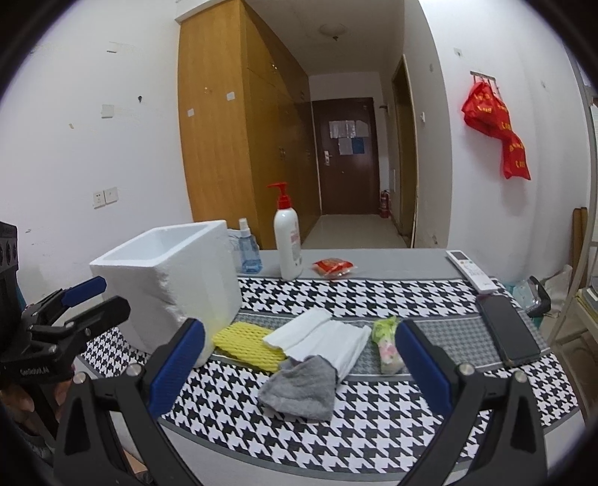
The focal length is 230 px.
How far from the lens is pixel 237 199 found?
5.124 feet

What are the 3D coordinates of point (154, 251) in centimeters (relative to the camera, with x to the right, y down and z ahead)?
(-27.4, -0.6, 37.1)

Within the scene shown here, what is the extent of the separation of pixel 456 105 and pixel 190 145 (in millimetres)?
1831

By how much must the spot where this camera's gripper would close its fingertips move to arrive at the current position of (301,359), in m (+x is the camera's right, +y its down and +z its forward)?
(0.001, 0.084, 0.115)

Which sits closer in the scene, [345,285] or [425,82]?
[345,285]

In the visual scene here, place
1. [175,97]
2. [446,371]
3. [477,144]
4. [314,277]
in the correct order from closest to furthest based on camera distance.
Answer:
[446,371]
[314,277]
[477,144]
[175,97]

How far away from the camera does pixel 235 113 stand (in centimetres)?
130.0

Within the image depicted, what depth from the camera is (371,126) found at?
127.12 inches

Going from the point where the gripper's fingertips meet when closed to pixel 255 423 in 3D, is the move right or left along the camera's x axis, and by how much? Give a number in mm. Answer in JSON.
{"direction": "left", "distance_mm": 49}

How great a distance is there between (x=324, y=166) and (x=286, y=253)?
3609mm

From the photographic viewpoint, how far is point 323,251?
1.987ft

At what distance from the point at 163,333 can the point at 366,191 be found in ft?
12.764

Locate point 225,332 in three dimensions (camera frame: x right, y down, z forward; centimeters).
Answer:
(-11.0, 11.6, 31.3)

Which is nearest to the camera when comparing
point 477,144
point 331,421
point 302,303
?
point 331,421

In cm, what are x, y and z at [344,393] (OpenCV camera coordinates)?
(5.1, 15.8, 22.3)

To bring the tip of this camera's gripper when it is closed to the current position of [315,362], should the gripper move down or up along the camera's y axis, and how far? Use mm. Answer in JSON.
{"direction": "down", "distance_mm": 77}

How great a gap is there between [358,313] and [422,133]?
5.901 feet

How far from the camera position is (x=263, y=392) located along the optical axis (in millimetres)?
206

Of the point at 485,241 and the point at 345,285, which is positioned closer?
the point at 345,285

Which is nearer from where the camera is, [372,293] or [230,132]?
[372,293]

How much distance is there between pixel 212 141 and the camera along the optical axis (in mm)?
1417

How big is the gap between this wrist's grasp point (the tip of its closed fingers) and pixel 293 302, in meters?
0.282

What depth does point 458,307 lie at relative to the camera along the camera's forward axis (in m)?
0.321

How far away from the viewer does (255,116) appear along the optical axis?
1.431 meters

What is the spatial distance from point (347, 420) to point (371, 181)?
3.885 m

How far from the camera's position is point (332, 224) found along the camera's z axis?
137.68 inches

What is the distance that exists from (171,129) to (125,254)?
60.77 inches
